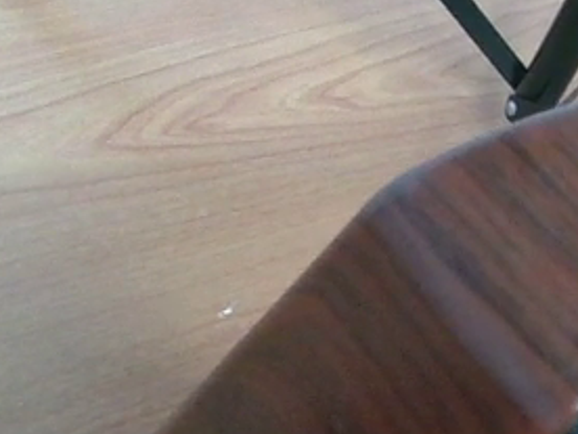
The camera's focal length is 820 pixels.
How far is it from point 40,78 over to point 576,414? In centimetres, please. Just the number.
31.8
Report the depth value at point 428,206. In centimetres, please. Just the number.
6.7
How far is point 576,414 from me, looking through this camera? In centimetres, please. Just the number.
5.8
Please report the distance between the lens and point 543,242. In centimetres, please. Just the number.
6.4
